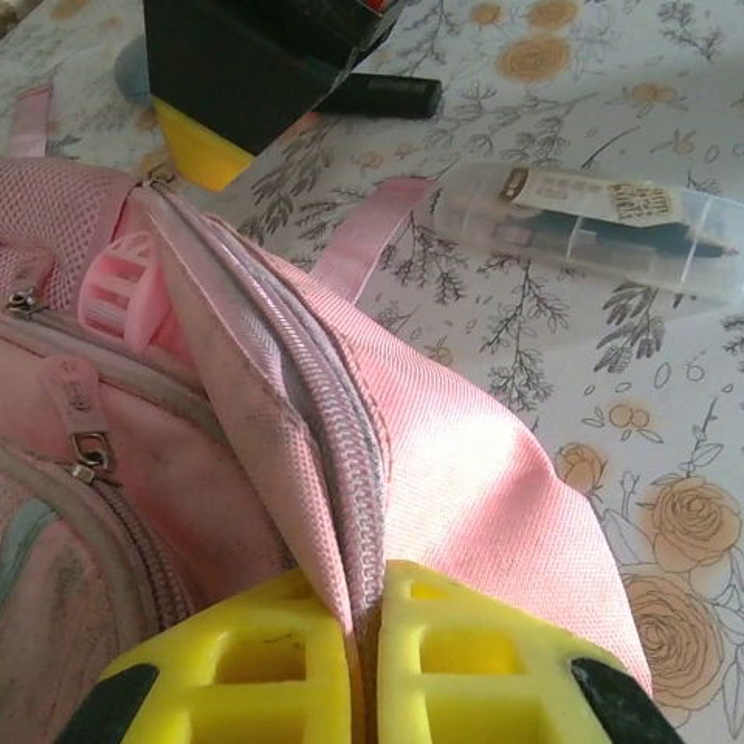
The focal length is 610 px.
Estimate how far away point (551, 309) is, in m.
0.25
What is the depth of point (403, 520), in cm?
10.1
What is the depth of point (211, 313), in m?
0.11
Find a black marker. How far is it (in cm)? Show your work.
Location: (380, 96)
Opposite edges: (378, 116), (381, 74)
Size in pixels = √((381 - 378)² + (116 - 74)²) = 42 px
Real size ≈ 2.3 cm
Distance = focal length · real size / size in pixels = 610 · 2.3 / 42 = 33.4 cm
